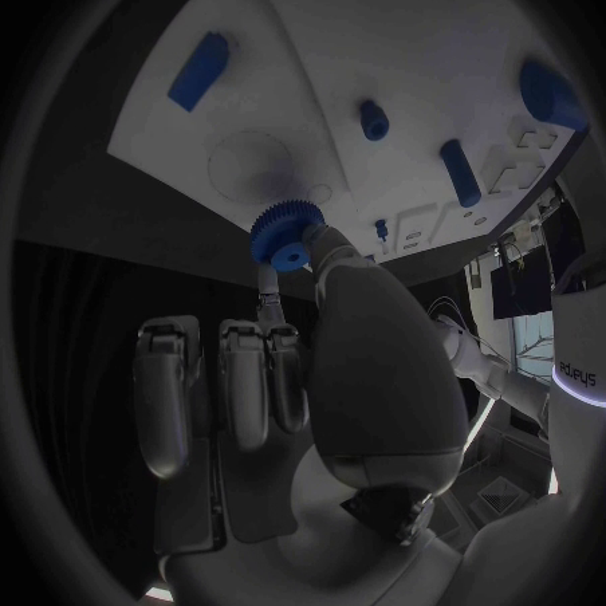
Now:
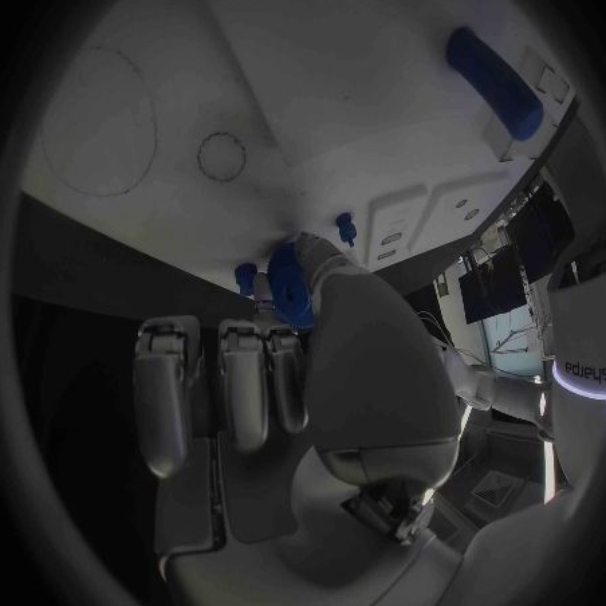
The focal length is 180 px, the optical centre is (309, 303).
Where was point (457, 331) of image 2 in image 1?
[484, 326]
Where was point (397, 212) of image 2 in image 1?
[416, 220]
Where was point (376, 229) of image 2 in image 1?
[401, 230]
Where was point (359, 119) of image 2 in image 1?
[391, 185]
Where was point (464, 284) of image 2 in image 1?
[495, 279]
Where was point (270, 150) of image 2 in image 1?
[343, 190]
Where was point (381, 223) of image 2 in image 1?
[405, 226]
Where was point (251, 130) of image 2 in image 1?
[336, 182]
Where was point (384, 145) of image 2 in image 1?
[406, 186]
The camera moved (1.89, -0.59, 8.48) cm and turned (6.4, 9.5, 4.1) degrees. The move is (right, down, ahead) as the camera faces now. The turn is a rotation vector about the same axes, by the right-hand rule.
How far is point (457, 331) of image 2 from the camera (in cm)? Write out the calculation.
Same point in image 1: (484, 326)
Lens distortion: too large to triangulate
Estimated depth ~ 234.2 cm
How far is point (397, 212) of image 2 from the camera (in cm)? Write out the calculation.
Same point in image 1: (416, 220)
Lens distortion: too large to triangulate
Estimated depth ~ 13.3 cm
